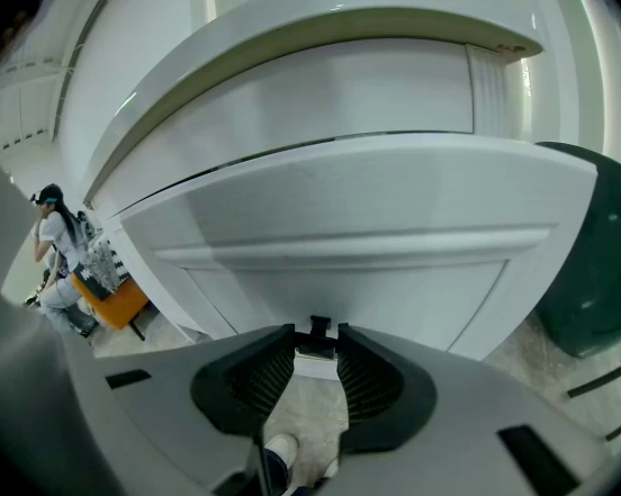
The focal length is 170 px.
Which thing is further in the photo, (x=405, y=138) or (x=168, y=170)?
(x=168, y=170)

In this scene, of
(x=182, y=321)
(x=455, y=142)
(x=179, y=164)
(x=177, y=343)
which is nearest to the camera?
(x=455, y=142)

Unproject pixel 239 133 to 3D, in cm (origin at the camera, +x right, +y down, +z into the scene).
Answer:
(-8.0, -12.6, 15.7)

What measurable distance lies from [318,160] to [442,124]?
0.126 meters

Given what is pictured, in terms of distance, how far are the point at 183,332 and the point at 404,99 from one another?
1008 millimetres

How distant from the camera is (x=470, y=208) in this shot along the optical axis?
0.457ft

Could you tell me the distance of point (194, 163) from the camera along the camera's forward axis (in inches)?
7.43

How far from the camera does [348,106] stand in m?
0.123

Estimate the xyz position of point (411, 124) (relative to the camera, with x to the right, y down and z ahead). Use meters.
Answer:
(0.092, -0.113, 0.118)

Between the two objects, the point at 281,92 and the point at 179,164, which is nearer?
the point at 281,92

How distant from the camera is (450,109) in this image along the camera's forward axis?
0.098 metres

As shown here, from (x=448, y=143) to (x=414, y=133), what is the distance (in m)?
0.035

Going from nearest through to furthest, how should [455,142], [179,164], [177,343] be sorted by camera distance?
[455,142] → [179,164] → [177,343]

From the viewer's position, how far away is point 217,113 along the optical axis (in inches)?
5.68

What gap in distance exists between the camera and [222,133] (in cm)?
15.9

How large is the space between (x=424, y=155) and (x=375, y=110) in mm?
63

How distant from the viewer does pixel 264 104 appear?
0.134 meters

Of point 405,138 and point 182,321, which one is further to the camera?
point 182,321

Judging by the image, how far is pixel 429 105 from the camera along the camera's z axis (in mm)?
103

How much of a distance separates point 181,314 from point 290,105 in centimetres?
69.7

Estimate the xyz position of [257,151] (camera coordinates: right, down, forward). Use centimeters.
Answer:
(-6.0, -10.6, 16.7)

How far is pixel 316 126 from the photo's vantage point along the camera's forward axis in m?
0.140

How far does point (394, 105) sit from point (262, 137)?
13.3 centimetres
